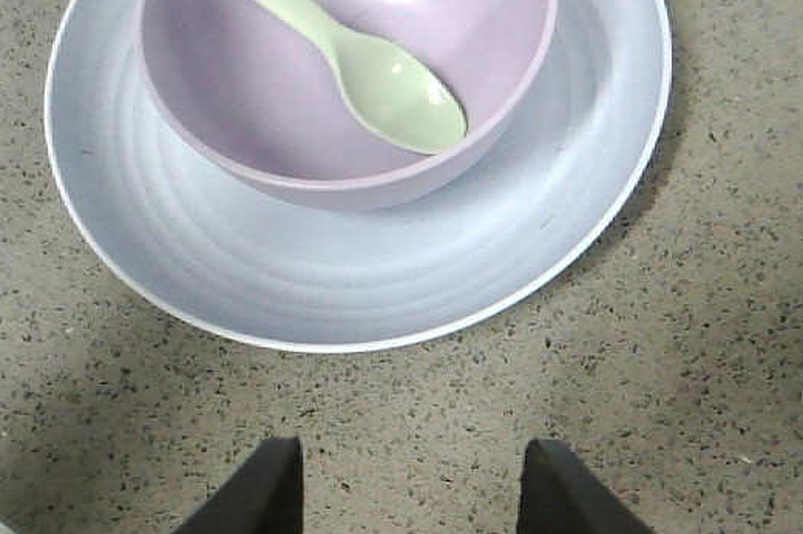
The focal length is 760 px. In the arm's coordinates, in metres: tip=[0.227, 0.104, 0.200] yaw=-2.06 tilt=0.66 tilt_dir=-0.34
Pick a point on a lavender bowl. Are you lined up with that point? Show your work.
Lavender bowl: pixel (243, 88)
Spot straight below the gripper: (452, 510)
Gap right in the image ≈ -0.074 m
Gap up in the image ≈ 0.144 m
Image right, in the arm's axes = (cos(yaw), sin(yaw)) = (cos(-2.06), sin(-2.06)) = (-0.470, -0.883)
Image up, in the arm's axes = (-sin(yaw), cos(yaw)) = (0.883, -0.470)
Move = gap right · image right + gap up · image up = -0.074 · (-0.470, -0.883) + 0.144 · (0.883, -0.470) = (0.162, -0.002) m
Target = tip + move = (0.227, 0.104) + (0.162, -0.002) = (0.389, 0.102) m
Length of the move = √(0.162² + (-0.002)²) = 0.162 m
Lined up (within 0.02 m)? 0.162 ≥ 0.02, so no
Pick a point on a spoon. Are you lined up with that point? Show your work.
Spoon: pixel (394, 96)
Spot straight below the gripper: (452, 510)
Gap right in the image ≈ -0.021 m
Gap up in the image ≈ 0.145 m
Image right, in the arm's axes = (cos(yaw), sin(yaw)) = (cos(-2.06), sin(-2.06)) = (-0.470, -0.883)
Image up, in the arm's axes = (-sin(yaw), cos(yaw)) = (0.883, -0.470)
Move = gap right · image right + gap up · image up = -0.021 · (-0.470, -0.883) + 0.145 · (0.883, -0.470) = (0.138, -0.050) m
Target = tip + move = (0.227, 0.104) + (0.138, -0.050) = (0.365, 0.054) m
Length of the move = √(0.138² + (-0.050)²) = 0.147 m
Lined up (within 0.02 m)? 0.147 ≥ 0.02, so no
